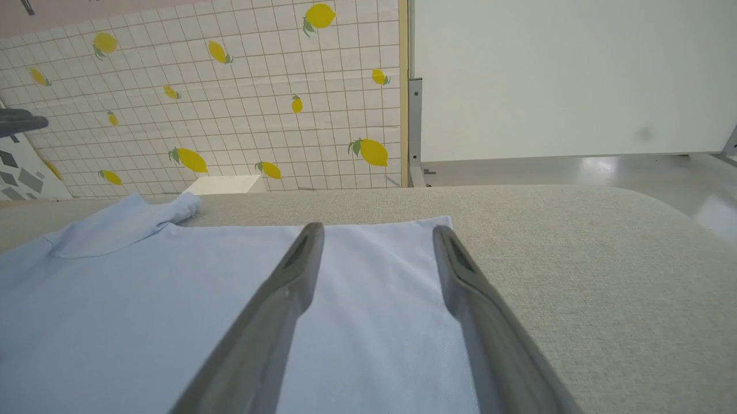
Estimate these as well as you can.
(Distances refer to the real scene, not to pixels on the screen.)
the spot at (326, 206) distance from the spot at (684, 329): 33 cm
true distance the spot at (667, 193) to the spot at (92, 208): 151 cm
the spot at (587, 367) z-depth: 17 cm
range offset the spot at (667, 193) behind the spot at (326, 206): 57 cm
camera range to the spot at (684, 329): 19 cm
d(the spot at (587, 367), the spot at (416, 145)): 89 cm
